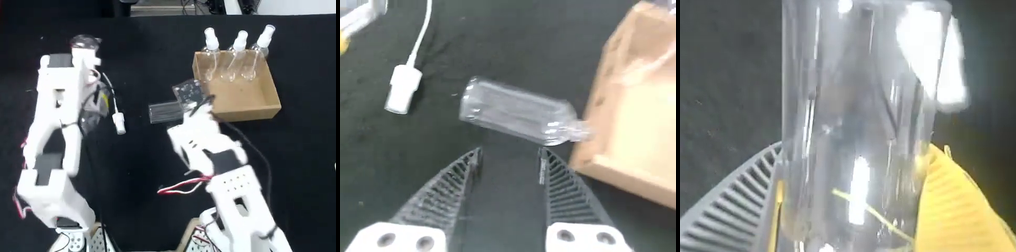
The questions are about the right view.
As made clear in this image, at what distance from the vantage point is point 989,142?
0.209m

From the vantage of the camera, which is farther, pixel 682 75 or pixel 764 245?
pixel 682 75

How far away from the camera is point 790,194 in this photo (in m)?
0.134

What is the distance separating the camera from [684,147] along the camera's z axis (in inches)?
8.51

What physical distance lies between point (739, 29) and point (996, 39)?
0.127 metres

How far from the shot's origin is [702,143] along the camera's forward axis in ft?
0.703

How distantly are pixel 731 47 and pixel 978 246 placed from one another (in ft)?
0.477

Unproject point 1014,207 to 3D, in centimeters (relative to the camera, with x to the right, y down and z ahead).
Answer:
(9.8, 4.8, 22.7)

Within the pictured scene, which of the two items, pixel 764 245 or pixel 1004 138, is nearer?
pixel 764 245

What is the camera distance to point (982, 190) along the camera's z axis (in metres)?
0.222

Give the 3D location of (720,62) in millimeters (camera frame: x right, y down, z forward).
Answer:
(-65, -33, 194)

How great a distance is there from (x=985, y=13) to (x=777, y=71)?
107mm

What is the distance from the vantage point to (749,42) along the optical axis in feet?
0.621

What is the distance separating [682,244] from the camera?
0.104m

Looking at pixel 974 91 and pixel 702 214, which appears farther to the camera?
pixel 974 91

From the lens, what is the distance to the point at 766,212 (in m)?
0.123

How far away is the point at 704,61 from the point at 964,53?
13.1cm

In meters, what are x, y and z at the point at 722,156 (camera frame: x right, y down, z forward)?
(-0.071, 0.017, 0.217)

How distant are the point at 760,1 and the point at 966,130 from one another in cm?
12.6

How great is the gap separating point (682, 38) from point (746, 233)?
0.396 ft

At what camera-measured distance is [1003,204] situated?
0.741 feet
